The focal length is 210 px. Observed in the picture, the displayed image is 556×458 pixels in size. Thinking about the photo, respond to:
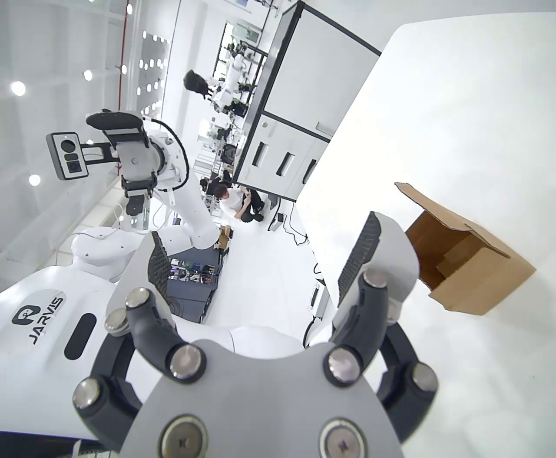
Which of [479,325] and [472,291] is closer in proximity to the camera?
[472,291]

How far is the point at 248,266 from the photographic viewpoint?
145.09 inches

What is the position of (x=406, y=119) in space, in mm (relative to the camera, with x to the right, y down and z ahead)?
(298, -216, 404)

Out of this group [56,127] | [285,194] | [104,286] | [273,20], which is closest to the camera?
[104,286]

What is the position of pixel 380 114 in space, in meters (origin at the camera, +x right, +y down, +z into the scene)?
(0.284, -0.264, 0.478)

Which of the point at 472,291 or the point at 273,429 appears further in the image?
the point at 472,291

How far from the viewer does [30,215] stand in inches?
149.91

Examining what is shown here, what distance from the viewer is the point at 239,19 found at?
5014 millimetres

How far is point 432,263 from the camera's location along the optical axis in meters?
0.280

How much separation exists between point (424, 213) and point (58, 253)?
6.800m

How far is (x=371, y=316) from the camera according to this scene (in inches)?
2.51

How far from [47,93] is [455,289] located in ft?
18.728

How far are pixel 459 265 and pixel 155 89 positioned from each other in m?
7.337

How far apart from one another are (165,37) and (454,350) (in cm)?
749.6

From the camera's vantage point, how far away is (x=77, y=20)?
3.419 meters

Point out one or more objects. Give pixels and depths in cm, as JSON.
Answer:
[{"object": "carton", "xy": [469, 265], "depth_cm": 17.0}]

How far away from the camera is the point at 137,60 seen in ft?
16.755

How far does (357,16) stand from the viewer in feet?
6.764
